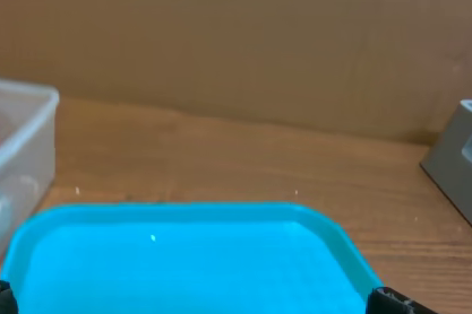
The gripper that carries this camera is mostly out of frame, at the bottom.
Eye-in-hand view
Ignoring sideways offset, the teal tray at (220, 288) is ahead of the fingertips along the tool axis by 158 mm.
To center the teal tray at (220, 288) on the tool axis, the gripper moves 23 mm to the right and 147 mm down.
